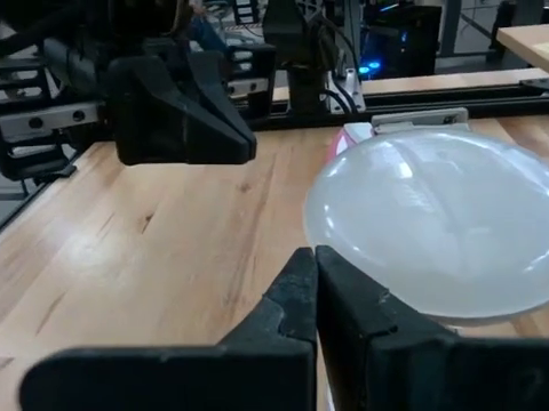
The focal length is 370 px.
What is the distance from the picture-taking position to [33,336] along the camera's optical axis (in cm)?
31.2

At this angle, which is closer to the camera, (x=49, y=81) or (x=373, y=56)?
(x=49, y=81)

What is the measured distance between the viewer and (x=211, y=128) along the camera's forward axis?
18.1cm

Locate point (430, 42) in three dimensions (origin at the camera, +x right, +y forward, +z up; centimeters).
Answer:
(94.7, 221.2, 98.9)

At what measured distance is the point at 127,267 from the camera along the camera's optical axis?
1.199 feet

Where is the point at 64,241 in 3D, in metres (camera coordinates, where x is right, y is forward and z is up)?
(-0.233, 0.411, -0.040)

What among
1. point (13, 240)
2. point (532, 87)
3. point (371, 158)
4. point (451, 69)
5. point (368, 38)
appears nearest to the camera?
point (371, 158)

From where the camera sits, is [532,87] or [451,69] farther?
[451,69]

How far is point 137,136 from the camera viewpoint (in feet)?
0.659

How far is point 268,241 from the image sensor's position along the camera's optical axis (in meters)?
0.371

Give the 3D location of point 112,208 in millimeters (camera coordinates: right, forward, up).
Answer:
(-197, 451, -3)

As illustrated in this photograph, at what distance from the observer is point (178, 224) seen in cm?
41.1

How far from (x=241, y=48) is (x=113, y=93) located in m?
0.104

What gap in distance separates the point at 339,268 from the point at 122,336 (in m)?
0.272

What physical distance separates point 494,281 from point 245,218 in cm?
32.1

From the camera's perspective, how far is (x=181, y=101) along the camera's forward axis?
7.42 inches

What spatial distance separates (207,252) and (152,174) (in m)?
0.194

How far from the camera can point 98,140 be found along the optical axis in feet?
2.025

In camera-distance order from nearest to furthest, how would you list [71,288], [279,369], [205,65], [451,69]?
[279,369] < [205,65] < [71,288] < [451,69]

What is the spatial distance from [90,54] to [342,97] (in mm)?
419

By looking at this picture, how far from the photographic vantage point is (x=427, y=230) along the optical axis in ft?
0.362

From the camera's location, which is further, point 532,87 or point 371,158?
point 532,87
